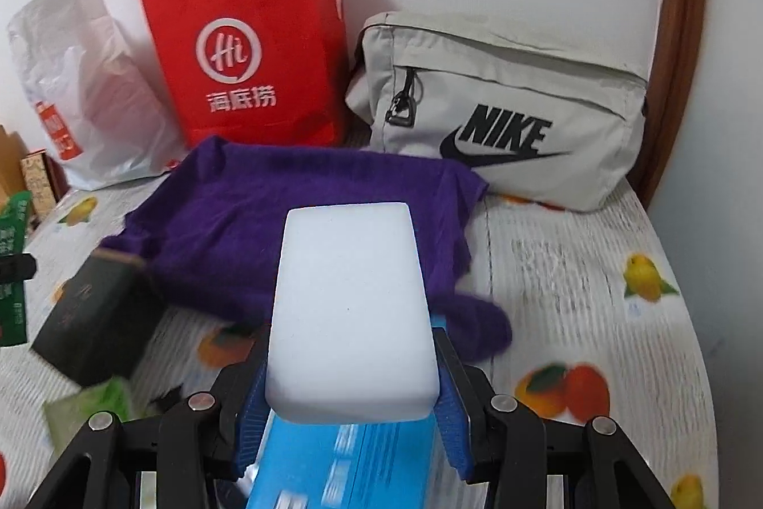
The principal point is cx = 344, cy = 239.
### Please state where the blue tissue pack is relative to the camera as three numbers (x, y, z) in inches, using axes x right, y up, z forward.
(-0.3, -4.6, 5.3)

